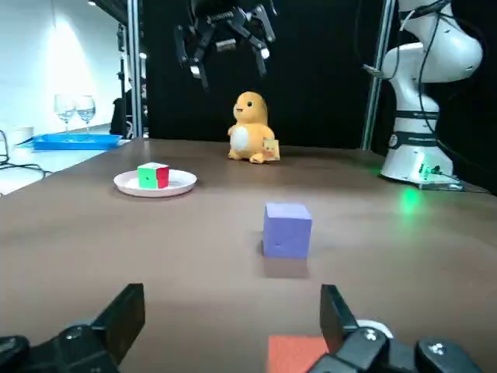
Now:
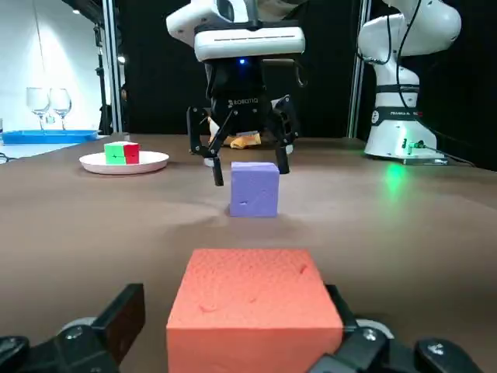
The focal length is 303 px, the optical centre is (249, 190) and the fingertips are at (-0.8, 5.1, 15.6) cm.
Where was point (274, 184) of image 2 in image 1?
[307, 230]
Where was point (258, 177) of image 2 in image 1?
[292, 223]
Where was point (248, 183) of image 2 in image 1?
[282, 228]
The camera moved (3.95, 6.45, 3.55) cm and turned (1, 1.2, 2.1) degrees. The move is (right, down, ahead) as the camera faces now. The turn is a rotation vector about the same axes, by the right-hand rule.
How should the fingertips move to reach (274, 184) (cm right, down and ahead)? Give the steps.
In image 1: (307, 230)
Lens distortion: small
With the camera's turn undone = (307, 230) rotated by (-1, -1.2, -2.1) degrees = (302, 233)
Disparity in y = 233 − 184 = 49 px
Pixels from centre = 233 − 190 = 43 px
Depth = (focal length × move down − pixels from centre × move ahead) ÷ disparity = (303 × 6.45 − 43 × 3.55) ÷ 49 = (1954.35 − 152.65) ÷ 49 = 1801.7 ÷ 49 = 36.8 cm
Right of the camera = (x − centre x) × depth ÷ focal length = (274 − 249) × 36.8 ÷ 303 = 3.0 cm
Down from the camera = (y − centre y) × depth ÷ focal length = (184 − 190) × 36.8 ÷ 303 = -0.7 cm
From the fingertips = (right, down, depth) − fingertips = (3.0, -0.7, 36.8) − (-0.8, 5.1, 15.6) = (3.8, -5.8, 21.2) cm
Between the fingers? no
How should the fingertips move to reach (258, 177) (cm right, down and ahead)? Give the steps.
In image 1: (292, 223)
Lens distortion: small
With the camera's turn undone = (292, 223) rotated by (-1, -1.2, -2.1) degrees = (287, 227)
Disparity in y = 227 − 177 = 50 px
Pixels from centre = 227 − 190 = 37 px
Depth = (focal length × move down − pixels from centre × move ahead) ÷ disparity = (303 × 6.45 − 37 × 3.55) ÷ 50 = (1954.35 − 131.35) ÷ 50 = 1823 ÷ 50 = 36.5 cm
Right of the camera = (x − centre x) × depth ÷ focal length = (258 − 249) × 36.5 ÷ 303 = 1.1 cm
Down from the camera = (y − centre y) × depth ÷ focal length = (177 − 190) × 36.5 ÷ 303 = -1.6 cm
From the fingertips = (right, down, depth) − fingertips = (1.1, -1.6, 36.5) − (-0.8, 5.1, 15.6) = (1.9, -6.7, 20.9) cm
Between the fingers? no
